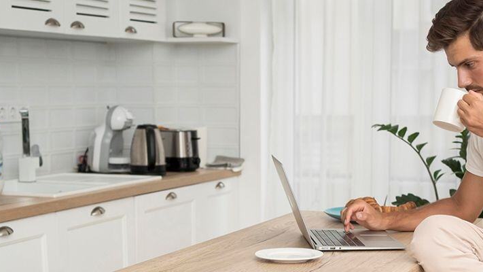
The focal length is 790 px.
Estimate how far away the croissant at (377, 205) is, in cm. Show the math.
Edges: (349, 200), (414, 208)
Actual size ≈ 19.9 cm
Size in pixels = sqrt((414 - 349)^2 + (208 - 200)^2) = 65 px
Distance = focal length * actual size / size in pixels = 790 * 19.9 / 65 = 241.9 cm
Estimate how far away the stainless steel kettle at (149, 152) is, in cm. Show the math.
Edges: (148, 124), (148, 175)
Actual size ≈ 25.5 cm
Size in pixels = 175 - 124 = 51 px
Distance = focal length * actual size / size in pixels = 790 * 25.5 / 51 = 395.0 cm
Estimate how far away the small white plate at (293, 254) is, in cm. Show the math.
Edges: (254, 255), (323, 255)
Actual size ≈ 16.3 cm
Size in pixels = 323 - 254 = 69 px
Distance = focal length * actual size / size in pixels = 790 * 16.3 / 69 = 186.6 cm
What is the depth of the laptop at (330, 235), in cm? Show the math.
Edges: (271, 159), (404, 249)
Actual size ≈ 42.8 cm
Size in pixels = sqrt((404 - 271)^2 + (249 - 159)^2) = 161 px
Distance = focal length * actual size / size in pixels = 790 * 42.8 / 161 = 210.0 cm
